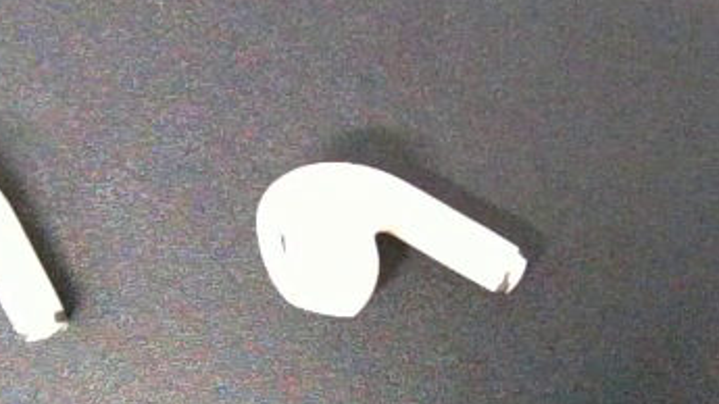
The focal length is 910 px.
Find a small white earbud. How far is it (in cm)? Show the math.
Pixel: (332, 203)
Endpoints: (262, 250), (470, 219)
Size in the image = √((470 - 262)² + (250 - 219)²) = 210 px
Real size ≈ 2.6 cm
Depth = focal length × real size / size in the image = 910 × 2.6 / 210 = 11.3 cm
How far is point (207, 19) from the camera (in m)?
0.119
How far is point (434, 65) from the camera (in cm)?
11.5
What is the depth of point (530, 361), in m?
0.112
